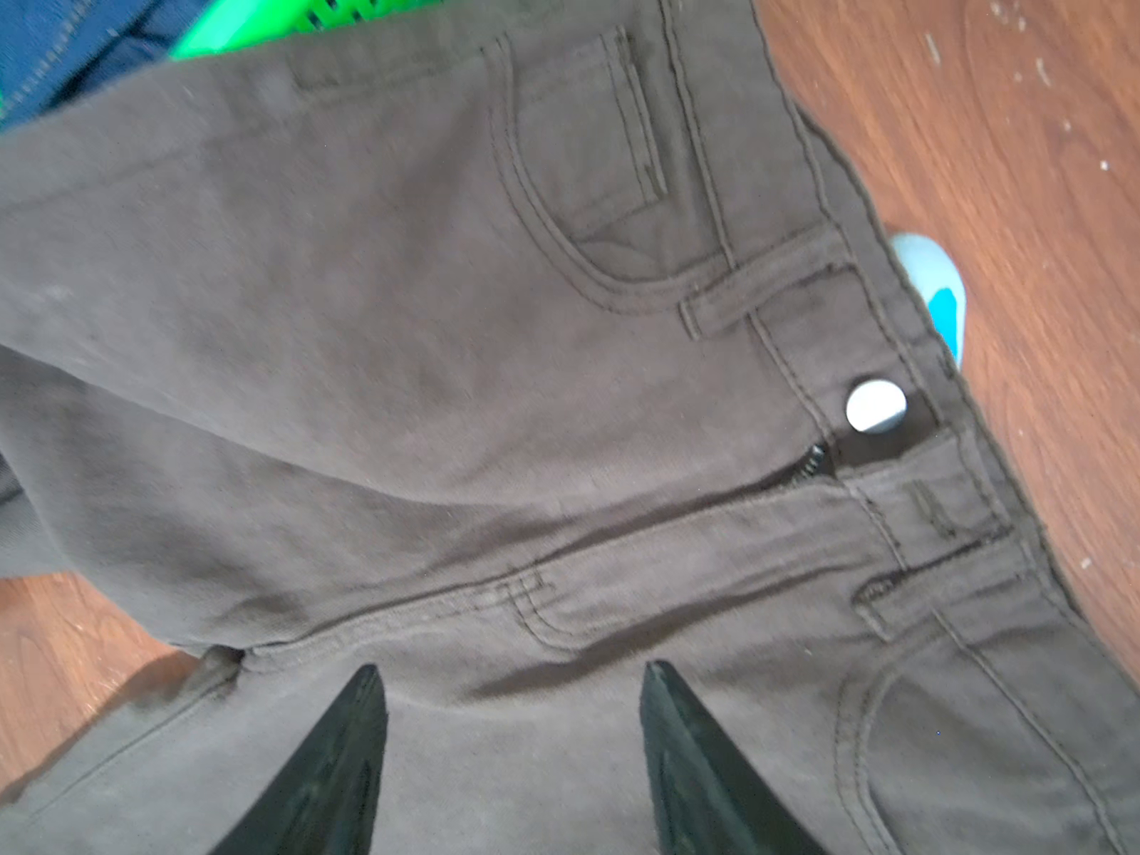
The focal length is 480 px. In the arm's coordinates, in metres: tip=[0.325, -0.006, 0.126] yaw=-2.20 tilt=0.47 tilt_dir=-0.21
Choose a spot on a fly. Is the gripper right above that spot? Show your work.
Fly: pixel (598, 529)
Spot straight below the gripper: (580, 547)
Gap right in the picture ≈ 0.008 m
Gap up in the picture ≈ 0.008 m
Picture right, in the arm's axes = (cos(yaw), sin(yaw)) = (cos(-2.20), sin(-2.20)) = (-0.589, -0.808)
Picture up, in the arm's axes = (-sin(yaw), cos(yaw)) = (0.808, -0.589)
Move = gap right × picture right + gap up × picture up = 0.008 × (-0.589, -0.808) + 0.008 × (0.808, -0.589) = (0.002, -0.011) m
New position = tip + move = (0.325, -0.006) + (0.002, -0.011) = (0.327, -0.017) m
Length of the move = √(0.002² + (-0.011)²) = 0.011 m
Lined up (within 0.02 m)? 0.011 < 0.02, so yes
